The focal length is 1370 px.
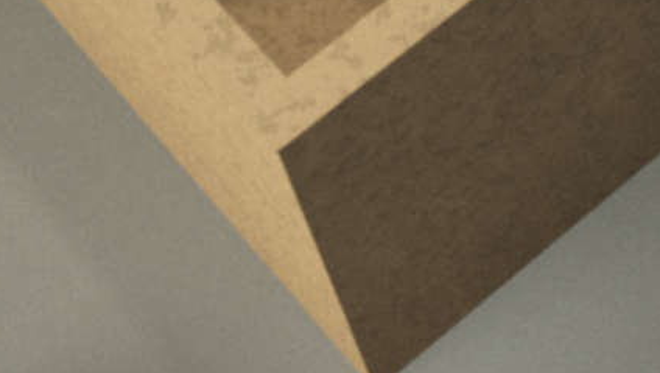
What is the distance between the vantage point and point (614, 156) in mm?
459

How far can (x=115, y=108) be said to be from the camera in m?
0.535

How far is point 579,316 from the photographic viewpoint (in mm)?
483

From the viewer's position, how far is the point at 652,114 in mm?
452

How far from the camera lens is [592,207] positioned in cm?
49.2

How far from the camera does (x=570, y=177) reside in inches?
17.43
